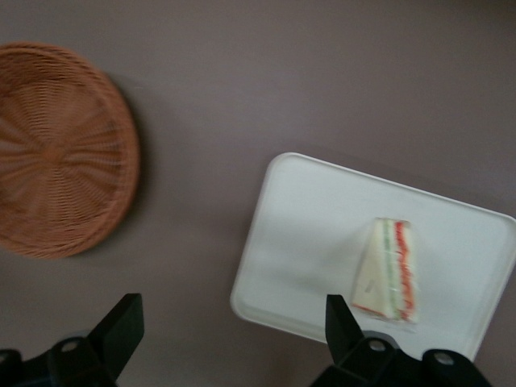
Relative to the end effector, the basket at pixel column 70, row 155 falls on the left.
From the wrist cam's viewpoint, getting the tool on the basket means going up.
In this image, the tray at pixel column 318, row 209 sits on the gripper's right.
Seen from the camera, the basket lies at a depth of 46 centimeters.
